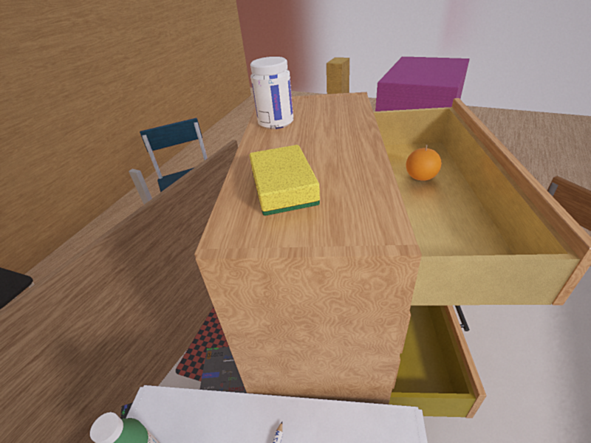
* **range to the point at (x=578, y=376) (cm):** 78
* **closest to lens, the point at (x=407, y=348) or the sponge at pixel (x=284, y=180):** sponge at pixel (x=284, y=180)
* **viewer distance to the jar at pixel (x=272, y=92) (cm):** 55
* **the point at (x=136, y=409) distance from viewpoint (cm):** 54
